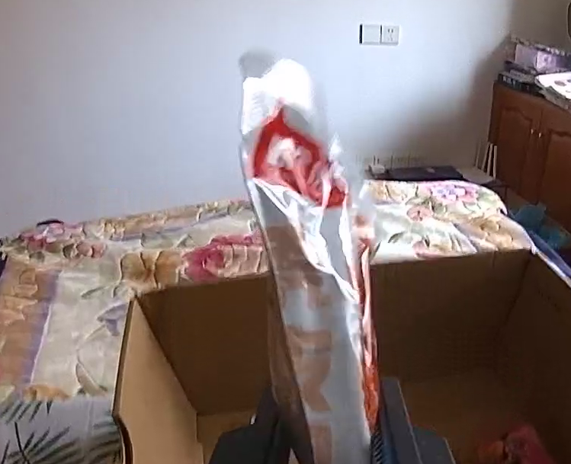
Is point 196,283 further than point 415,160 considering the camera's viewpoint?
No

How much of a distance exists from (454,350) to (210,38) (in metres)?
1.682

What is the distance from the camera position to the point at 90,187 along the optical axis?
193.1cm

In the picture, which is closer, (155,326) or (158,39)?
(155,326)

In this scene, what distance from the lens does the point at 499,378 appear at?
1.194ft

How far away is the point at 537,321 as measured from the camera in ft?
1.049

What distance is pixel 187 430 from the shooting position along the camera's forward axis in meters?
0.314

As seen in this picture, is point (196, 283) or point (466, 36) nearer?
point (196, 283)

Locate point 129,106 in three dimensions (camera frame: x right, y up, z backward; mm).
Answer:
(-645, 518, -1801)

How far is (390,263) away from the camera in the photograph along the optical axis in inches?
12.45

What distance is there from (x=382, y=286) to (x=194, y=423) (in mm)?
177

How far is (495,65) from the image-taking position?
1.931 metres

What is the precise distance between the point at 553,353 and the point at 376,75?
178.8 centimetres

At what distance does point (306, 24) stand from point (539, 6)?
1.126 metres

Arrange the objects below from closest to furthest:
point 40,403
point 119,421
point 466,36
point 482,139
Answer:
point 119,421
point 40,403
point 466,36
point 482,139

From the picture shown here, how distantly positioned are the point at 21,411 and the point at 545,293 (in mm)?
449

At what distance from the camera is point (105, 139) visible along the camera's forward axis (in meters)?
1.848

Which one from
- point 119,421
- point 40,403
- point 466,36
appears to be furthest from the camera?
point 466,36

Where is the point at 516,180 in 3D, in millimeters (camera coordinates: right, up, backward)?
(1017, 247, -1896)

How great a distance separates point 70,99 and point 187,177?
617 millimetres

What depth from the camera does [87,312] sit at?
87.4 cm

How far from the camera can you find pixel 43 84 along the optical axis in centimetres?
168.7

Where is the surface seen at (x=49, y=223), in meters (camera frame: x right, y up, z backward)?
(-0.692, 0.036, -1.250)
